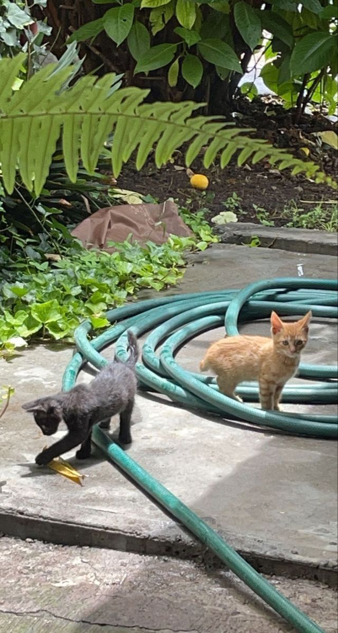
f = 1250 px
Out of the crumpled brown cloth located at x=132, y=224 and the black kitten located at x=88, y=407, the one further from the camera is the crumpled brown cloth.
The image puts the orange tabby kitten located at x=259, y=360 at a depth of 2.08 m.
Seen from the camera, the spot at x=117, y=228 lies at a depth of 3.00 m.
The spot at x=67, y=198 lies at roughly 3.06 m from the camera.
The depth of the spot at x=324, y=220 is 3.22 m.
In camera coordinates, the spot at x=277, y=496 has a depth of 1.82 m.
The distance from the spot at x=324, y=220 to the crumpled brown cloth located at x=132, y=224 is 0.52 m.
